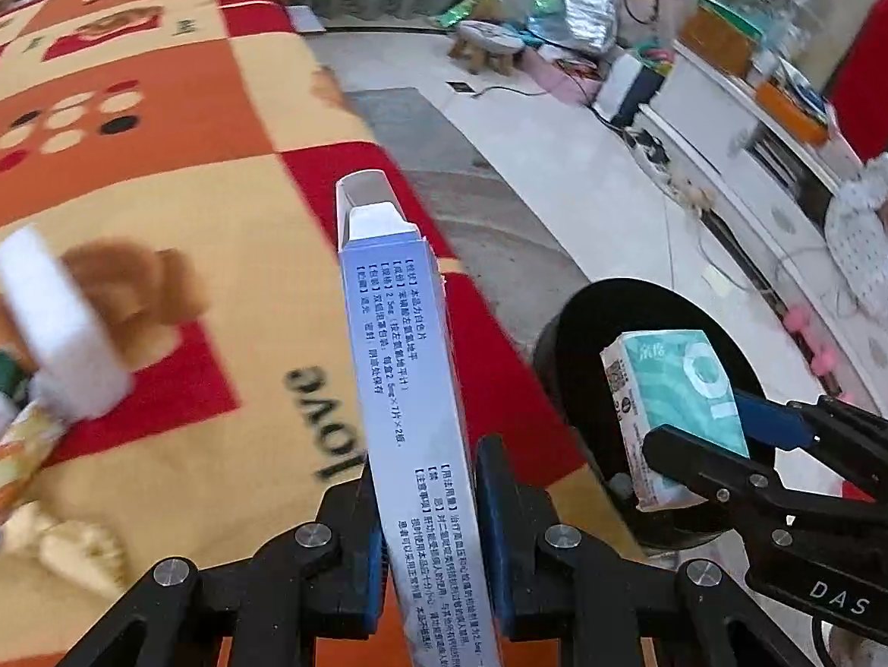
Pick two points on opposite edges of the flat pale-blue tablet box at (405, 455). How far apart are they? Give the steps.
Physical span ≈ 1.9 cm
Endpoints: (369, 461), (467, 445)
Span in the image = √((467 − 369)² + (461 − 445)²) = 99 px
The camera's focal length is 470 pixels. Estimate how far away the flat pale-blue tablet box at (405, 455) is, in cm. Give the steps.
Depth = focal length × physical span / span in the image = 470 × 1.9 / 99 = 9.0 cm
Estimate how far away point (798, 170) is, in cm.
110.0
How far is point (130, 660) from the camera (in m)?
0.05
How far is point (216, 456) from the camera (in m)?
0.18
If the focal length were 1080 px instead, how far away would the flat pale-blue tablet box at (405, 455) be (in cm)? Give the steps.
Depth = focal length × physical span / span in the image = 1080 × 1.9 / 99 = 20.7 cm
